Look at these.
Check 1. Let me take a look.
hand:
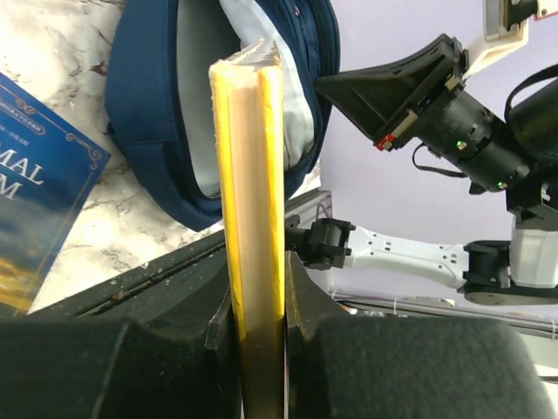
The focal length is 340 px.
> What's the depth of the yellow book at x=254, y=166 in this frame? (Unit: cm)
Around 7.0cm.
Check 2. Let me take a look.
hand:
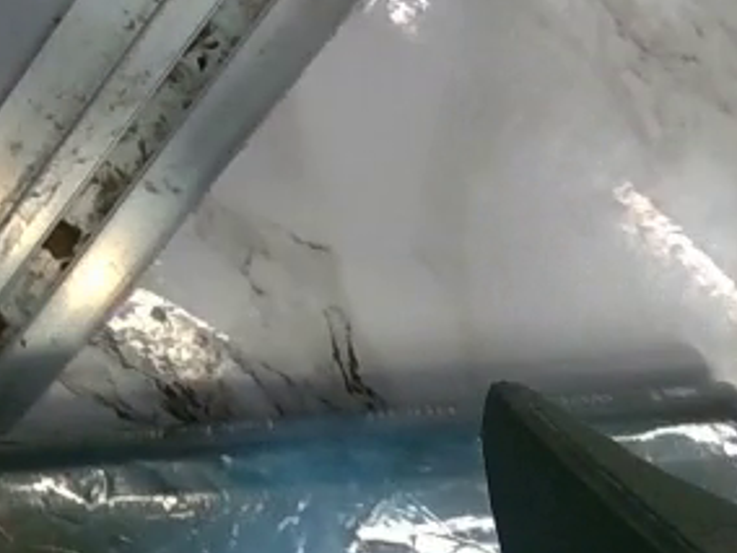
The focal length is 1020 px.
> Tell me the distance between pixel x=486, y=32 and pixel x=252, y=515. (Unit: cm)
Around 11.2cm.
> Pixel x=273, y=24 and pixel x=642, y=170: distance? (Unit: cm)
Around 8.3cm.
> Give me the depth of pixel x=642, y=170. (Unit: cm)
Around 21.9cm.
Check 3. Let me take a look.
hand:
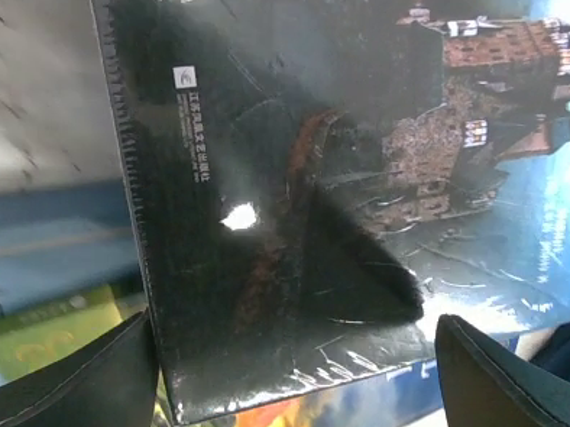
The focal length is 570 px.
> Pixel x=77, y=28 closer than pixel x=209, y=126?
No.
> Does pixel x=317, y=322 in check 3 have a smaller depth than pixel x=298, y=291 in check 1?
No.
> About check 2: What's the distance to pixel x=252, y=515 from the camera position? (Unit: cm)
Around 21.8cm.
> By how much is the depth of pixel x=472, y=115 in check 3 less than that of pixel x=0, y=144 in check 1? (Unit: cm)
9.9cm.
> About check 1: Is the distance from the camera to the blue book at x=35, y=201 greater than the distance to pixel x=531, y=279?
No.
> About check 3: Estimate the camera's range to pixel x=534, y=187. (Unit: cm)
Around 15.4cm.
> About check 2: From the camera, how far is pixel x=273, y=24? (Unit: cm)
Around 21.2cm.
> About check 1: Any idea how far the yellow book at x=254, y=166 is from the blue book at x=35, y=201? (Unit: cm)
Around 26.4cm.
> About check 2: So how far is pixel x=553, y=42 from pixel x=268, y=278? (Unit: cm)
Around 7.7cm.
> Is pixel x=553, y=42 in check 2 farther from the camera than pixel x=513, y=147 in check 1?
No.
